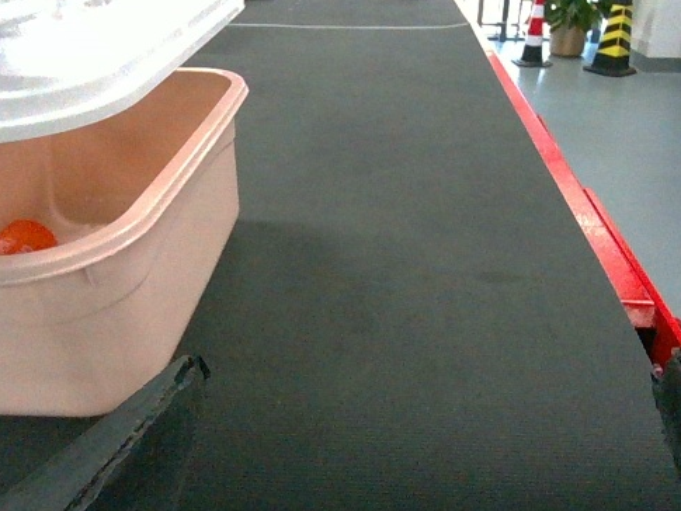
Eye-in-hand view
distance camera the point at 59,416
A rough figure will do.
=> 385 mm
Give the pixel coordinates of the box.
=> 73,305
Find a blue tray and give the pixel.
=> I can't tell, because I don't see any blue tray.
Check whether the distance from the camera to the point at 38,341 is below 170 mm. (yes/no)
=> No
